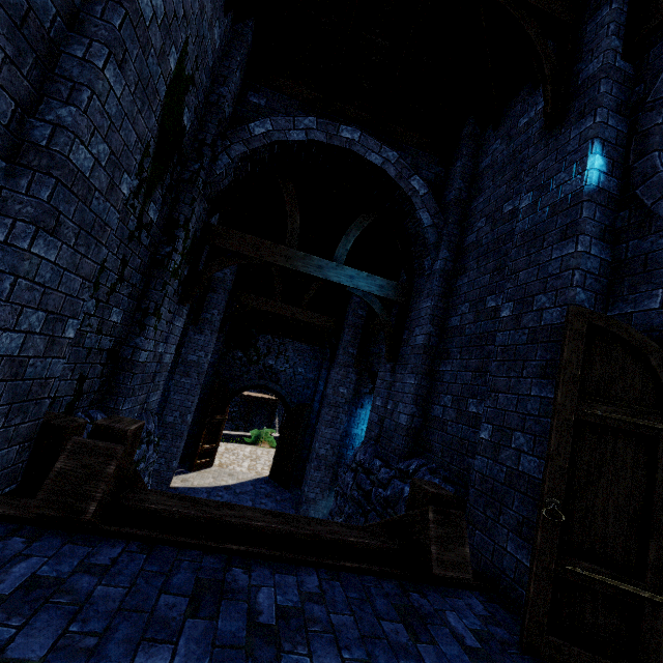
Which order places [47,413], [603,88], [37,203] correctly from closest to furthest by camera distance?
1. [37,203]
2. [47,413]
3. [603,88]

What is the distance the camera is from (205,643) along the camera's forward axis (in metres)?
1.82

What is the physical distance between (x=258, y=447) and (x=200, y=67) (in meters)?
18.9

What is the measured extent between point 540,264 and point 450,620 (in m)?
3.52

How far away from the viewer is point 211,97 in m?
5.64

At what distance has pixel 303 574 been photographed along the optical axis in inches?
106

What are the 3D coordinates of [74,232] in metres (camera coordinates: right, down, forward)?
(-2.11, -0.81, 2.72)

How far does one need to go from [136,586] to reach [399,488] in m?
3.79

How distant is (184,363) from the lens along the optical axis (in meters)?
11.0

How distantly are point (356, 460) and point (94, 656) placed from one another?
555cm

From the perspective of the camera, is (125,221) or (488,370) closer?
(125,221)

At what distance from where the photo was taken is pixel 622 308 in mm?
3117

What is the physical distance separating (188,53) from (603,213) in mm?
5438

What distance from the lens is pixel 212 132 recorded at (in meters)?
5.58

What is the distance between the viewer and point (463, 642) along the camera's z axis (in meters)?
2.36

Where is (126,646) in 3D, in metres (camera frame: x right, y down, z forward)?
(-1.04, 1.61, 1.69)

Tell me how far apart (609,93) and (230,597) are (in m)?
5.86

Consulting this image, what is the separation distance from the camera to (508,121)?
19.1 feet

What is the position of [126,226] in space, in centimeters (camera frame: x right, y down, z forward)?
(-255, -131, 412)

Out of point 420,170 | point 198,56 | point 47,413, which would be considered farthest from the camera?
point 420,170

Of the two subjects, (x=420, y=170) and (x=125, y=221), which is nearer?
(x=125, y=221)

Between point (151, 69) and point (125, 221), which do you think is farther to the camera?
point (125, 221)

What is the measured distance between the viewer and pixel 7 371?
243 cm
